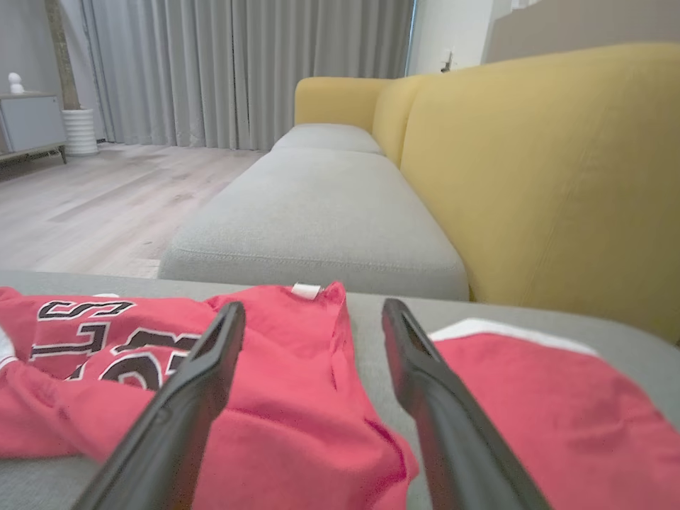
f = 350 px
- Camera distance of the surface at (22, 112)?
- ~81.0 inches
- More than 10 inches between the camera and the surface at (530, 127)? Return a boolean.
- true
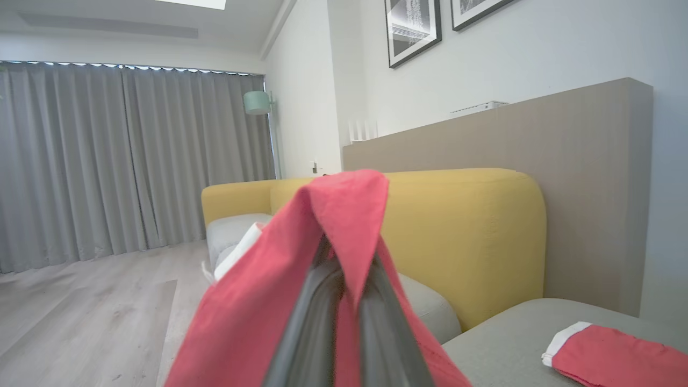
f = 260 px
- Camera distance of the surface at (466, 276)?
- ~29.0 inches
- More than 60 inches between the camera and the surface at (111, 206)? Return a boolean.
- true
